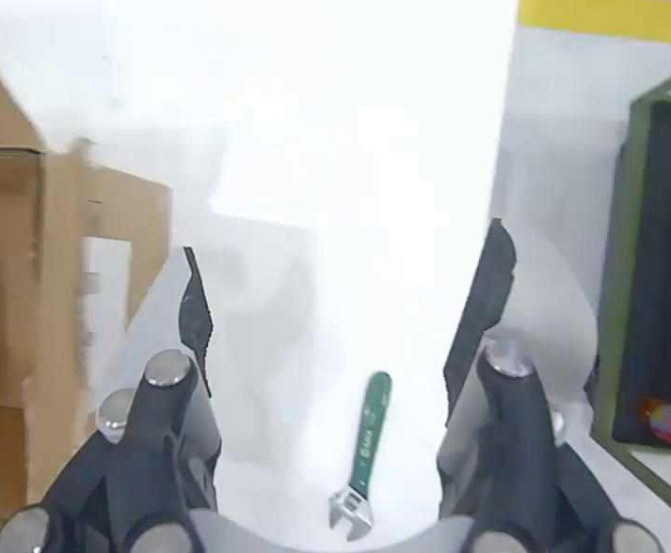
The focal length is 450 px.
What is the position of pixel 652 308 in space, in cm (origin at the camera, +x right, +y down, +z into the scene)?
(60.7, 6.3, 84.2)

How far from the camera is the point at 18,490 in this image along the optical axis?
316 mm

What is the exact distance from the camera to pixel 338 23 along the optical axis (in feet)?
1.29

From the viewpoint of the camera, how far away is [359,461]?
1.355ft

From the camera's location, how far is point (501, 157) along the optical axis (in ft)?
3.22

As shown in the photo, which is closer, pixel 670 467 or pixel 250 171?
pixel 250 171

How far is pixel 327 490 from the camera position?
0.42m

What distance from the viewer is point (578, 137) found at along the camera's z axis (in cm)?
95.9

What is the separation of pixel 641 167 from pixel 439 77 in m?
0.65

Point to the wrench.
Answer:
(360, 452)

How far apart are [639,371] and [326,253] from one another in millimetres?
766

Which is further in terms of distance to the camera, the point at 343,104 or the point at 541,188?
the point at 541,188

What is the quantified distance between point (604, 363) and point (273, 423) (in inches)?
28.41

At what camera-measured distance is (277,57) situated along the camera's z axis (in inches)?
15.86

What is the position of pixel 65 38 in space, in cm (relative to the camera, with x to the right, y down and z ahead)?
(-26.7, -23.3, 42.6)

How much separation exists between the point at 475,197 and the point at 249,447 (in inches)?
12.17

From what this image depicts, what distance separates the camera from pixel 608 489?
98.0 cm

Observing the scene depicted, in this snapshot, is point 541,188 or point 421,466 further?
point 541,188
